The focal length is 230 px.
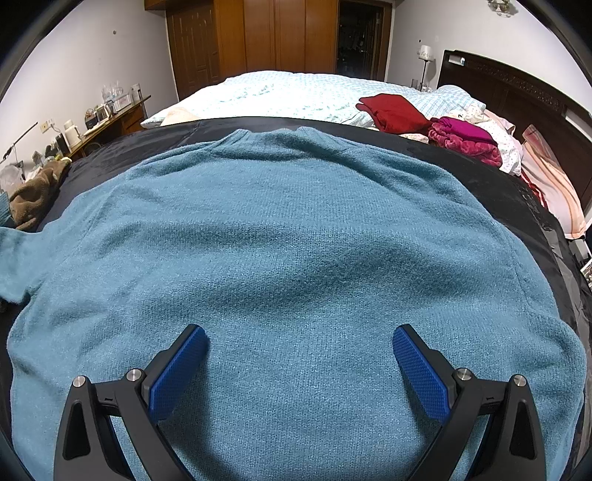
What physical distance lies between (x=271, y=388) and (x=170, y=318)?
0.06 metres

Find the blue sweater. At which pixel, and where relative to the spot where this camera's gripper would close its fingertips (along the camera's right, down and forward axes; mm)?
(296, 252), offset (-3, -41, -4)

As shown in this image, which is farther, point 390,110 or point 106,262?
point 390,110

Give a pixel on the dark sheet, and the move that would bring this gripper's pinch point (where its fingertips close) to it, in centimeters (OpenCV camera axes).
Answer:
(481, 174), offset (25.6, -15.9, 10.0)

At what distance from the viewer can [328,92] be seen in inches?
37.49

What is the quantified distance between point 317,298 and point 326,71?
128.28 inches

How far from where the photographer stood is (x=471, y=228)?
141 mm

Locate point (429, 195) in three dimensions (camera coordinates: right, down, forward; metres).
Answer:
(0.112, -0.056, 0.169)

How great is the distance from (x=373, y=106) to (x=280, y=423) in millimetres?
990

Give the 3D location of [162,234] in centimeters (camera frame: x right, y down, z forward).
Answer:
(-9.5, -1.8, 13.6)

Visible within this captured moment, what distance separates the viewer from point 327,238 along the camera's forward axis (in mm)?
129

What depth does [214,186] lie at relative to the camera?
0.574 ft

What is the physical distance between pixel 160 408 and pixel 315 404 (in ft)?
0.20

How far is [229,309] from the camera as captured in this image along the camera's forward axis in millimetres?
110

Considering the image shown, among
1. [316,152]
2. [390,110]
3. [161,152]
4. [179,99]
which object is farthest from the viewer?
[179,99]

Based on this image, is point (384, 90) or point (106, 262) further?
point (384, 90)

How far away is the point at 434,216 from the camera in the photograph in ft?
0.50

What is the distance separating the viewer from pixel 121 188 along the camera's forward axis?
0.590ft

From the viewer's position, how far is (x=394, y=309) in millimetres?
112
